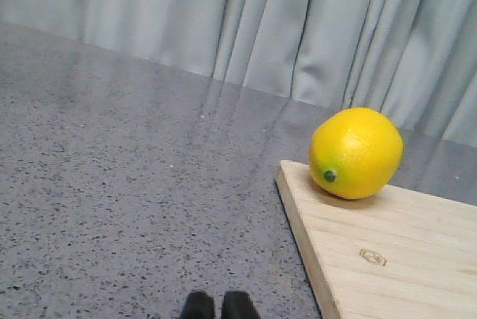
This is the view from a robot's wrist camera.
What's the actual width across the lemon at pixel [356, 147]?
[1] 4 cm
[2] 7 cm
2
